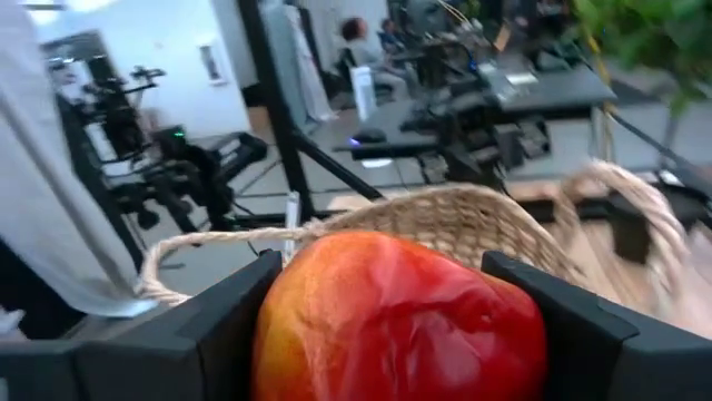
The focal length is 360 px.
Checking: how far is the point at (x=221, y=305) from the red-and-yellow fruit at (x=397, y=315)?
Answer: 3 cm.
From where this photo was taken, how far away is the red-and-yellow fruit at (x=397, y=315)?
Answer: 7 cm.
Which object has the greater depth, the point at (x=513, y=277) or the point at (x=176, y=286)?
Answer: The point at (x=176, y=286).
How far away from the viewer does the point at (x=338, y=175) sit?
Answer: 75 cm.
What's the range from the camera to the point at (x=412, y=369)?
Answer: 6 cm.
